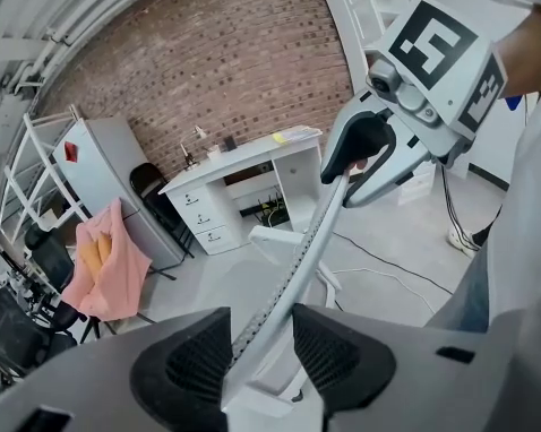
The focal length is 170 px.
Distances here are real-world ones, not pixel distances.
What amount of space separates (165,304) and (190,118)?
1.64 m

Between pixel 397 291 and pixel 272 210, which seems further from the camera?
pixel 272 210

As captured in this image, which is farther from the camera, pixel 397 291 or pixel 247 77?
pixel 247 77

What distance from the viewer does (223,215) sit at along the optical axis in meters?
1.34

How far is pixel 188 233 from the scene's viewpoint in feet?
5.39

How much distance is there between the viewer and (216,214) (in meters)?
1.29

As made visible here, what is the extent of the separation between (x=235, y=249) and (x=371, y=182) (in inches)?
56.86

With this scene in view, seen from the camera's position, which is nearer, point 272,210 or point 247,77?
point 247,77

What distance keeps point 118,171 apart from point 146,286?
1114 mm

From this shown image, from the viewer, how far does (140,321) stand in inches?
41.17

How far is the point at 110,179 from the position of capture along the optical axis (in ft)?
3.16

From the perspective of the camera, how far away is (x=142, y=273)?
1064 mm

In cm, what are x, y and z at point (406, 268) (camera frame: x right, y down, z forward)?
(82.1, 31.0, 86.0)

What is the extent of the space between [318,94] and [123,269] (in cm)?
208.0

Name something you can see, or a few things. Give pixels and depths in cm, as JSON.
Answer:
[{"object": "white desk", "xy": [257, 160], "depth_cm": 106.5}]

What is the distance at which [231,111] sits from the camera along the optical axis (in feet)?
4.46

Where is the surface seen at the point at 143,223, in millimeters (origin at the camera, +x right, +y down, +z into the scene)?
(-1043, 57, 1197)

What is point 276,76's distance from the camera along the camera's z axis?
1230 millimetres
